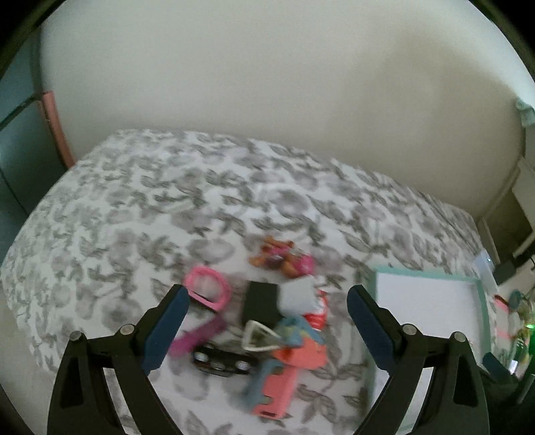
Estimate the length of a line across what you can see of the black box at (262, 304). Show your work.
Real span ≈ 3.8 cm
Edge pixels: (243, 303), (278, 306)
Span in pixels = √((278 − 243)² + (306 − 303)²) = 35 px
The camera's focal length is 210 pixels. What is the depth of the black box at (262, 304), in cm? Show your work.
Distance = focal length × real span ÷ span in pixels = 210 × 3.8 ÷ 35 = 22.8 cm
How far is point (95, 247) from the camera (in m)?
0.269
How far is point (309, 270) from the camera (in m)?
0.244
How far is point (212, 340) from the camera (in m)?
0.209
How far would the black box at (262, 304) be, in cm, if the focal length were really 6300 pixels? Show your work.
Distance = focal length × real span ÷ span in pixels = 6300 × 3.8 ÷ 35 = 684.0 cm
